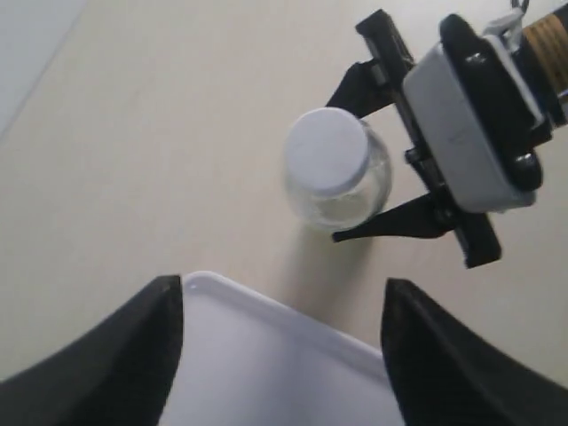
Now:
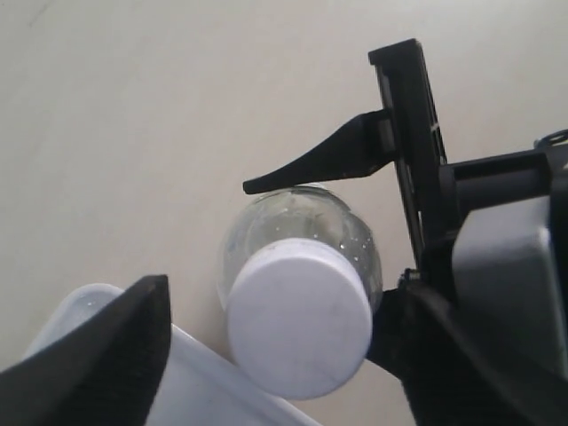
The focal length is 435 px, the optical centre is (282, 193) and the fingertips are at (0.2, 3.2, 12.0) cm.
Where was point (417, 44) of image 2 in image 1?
[384, 13]
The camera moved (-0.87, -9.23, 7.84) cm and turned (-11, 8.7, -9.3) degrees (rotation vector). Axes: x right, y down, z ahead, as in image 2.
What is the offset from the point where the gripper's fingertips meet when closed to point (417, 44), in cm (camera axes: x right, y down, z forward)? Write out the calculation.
In image 1: (384, 13)
Lens distortion: small
Corrected for the turn = (384, 13) rotated by (11, -8.7, 9.3) degrees = (360, -71)
Shift in y = -71 − 44 = -115 px
Pixels from centre = -71 − 193 = -264 px
Depth = (focal length × move down − pixels from centre × move ahead) / shift = (435 × (-9.23) − (-264) × 7.84) / (-115) = (-4015.05 − (-2069.76)) / (-115) = -1945.29 / (-115) = 16.9 cm
Right of the camera = (x − centre x) × depth / focal length = (417 − 282) × 16.9 / 435 = 5.2 cm
Down from the camera = (y − centre y) × depth / focal length = (44 − 193) × 16.9 / 435 = -5.8 cm
From the fingertips = (right, down, depth) − fingertips = (5.2, -5.8, 16.9) − (0.2, 3.2, 12.0) = (5.0, -9.0, 4.9) cm
Between the fingers? no
